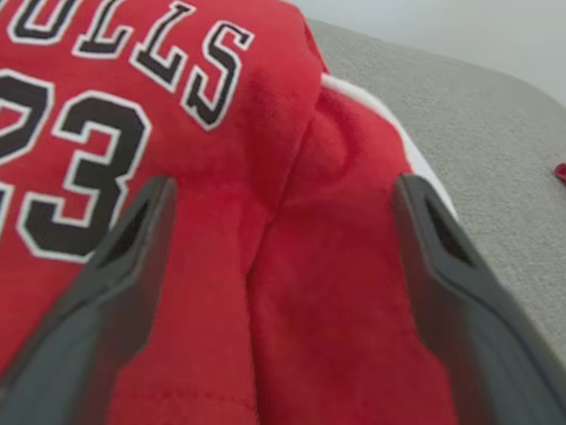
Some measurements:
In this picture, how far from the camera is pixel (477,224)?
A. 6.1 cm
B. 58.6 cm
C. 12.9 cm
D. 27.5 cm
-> D.
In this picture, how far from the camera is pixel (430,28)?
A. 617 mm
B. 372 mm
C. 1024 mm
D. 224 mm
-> A.
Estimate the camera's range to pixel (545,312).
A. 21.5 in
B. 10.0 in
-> B.
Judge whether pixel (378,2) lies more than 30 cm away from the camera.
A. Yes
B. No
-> A.
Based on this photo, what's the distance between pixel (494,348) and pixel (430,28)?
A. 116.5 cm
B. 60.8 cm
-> B.
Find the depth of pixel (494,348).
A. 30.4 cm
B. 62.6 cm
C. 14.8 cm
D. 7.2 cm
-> D.
